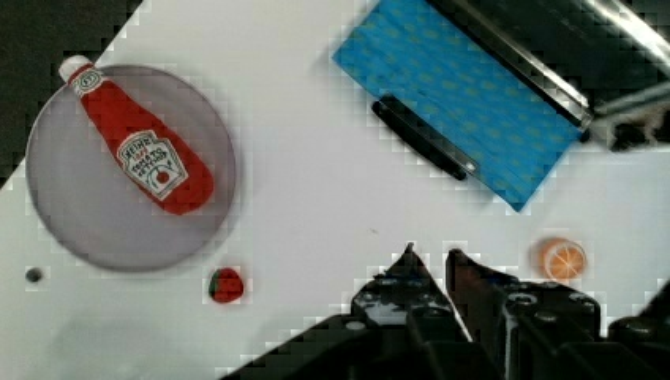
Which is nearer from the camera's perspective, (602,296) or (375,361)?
(375,361)

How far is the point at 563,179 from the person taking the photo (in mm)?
583

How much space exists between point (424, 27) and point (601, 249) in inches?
13.24

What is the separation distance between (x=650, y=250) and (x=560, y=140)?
177 millimetres

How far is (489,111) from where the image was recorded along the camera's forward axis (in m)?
0.561

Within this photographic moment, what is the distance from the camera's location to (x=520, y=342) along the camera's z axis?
0.401ft

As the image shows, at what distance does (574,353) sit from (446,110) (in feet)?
1.593

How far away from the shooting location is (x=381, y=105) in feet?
1.837

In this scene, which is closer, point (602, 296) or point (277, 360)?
point (277, 360)

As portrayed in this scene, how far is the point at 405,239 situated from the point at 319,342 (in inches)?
18.84

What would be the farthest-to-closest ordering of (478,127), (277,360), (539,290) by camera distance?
(478,127), (539,290), (277,360)

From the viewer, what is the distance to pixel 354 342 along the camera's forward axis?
0.101 metres

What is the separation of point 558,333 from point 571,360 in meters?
0.010

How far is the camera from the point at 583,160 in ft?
1.917

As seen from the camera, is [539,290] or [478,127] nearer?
[539,290]

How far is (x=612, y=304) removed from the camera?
0.583 meters

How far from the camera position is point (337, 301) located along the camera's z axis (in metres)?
0.565

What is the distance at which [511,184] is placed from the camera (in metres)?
0.561

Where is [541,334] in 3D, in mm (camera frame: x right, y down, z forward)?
(45, 34, 112)

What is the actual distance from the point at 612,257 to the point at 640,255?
0.034 meters

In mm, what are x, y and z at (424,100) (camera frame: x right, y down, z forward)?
(94, -96, 559)

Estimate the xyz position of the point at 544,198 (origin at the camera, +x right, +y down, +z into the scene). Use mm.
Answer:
(240, 17, 582)

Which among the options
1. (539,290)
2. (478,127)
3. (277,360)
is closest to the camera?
(277,360)
